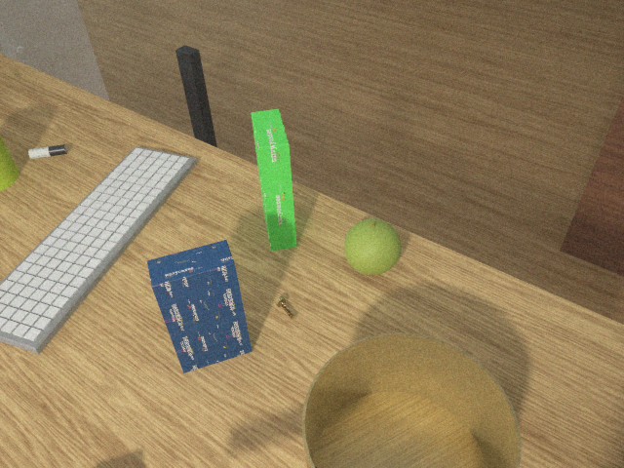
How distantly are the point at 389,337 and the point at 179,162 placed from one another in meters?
0.564

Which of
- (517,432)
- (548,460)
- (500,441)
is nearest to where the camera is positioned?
(517,432)

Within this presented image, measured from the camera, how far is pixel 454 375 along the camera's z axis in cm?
58.3

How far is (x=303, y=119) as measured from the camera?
8.493 ft

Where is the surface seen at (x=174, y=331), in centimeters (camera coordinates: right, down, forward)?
(-15.8, 11.2, 62.0)

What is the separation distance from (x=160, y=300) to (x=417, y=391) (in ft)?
1.031

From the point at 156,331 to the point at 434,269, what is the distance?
0.401m

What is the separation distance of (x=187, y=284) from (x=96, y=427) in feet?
0.711

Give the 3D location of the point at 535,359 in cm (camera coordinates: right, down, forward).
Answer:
(28.0, 15.7, 67.6)

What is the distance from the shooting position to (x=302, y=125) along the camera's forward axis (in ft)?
8.374

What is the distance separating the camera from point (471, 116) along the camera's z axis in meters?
2.556

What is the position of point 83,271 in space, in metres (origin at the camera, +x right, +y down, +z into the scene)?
(-0.333, 0.055, 0.788)

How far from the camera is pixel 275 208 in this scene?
30.27 inches

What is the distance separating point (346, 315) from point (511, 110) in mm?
2172

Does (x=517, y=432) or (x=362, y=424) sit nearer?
(x=517, y=432)

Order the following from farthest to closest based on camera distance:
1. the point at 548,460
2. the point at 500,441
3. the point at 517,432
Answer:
the point at 548,460 > the point at 500,441 > the point at 517,432

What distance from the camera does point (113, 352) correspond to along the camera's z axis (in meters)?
0.705

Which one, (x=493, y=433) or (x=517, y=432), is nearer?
(x=517, y=432)

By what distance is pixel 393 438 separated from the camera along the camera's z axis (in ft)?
1.986

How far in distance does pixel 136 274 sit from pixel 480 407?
512 mm

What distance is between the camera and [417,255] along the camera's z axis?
2.658 feet

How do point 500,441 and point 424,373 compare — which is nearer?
point 500,441

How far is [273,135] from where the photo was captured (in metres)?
0.714
